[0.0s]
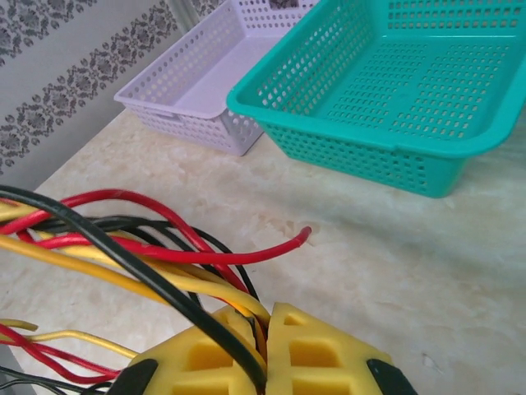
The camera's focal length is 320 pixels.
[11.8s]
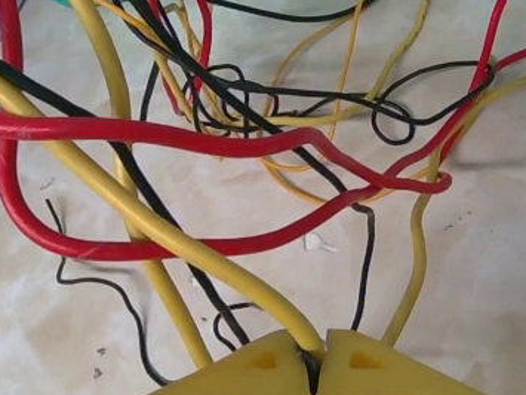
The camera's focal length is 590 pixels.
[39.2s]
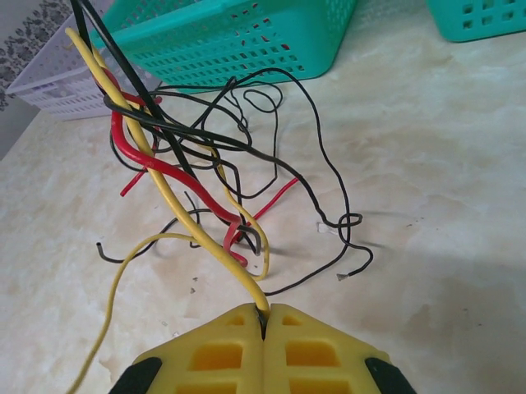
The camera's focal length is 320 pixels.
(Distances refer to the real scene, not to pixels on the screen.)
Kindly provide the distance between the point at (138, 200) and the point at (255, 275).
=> 16.9cm.
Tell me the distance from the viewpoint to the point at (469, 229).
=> 16.9cm.
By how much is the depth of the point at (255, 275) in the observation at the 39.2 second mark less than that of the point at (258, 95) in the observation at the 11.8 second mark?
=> 5.3cm.
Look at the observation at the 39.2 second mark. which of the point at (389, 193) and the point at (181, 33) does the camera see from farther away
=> The point at (181, 33).
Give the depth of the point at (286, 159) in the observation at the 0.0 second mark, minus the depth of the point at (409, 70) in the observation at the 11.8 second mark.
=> 18.4cm.
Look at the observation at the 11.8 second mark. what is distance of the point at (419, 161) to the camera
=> 21.2cm.
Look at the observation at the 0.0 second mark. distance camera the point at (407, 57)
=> 45.5cm.
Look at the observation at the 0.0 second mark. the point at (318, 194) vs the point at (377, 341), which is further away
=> The point at (318, 194).
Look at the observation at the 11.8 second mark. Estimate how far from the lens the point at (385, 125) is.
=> 22.7cm.
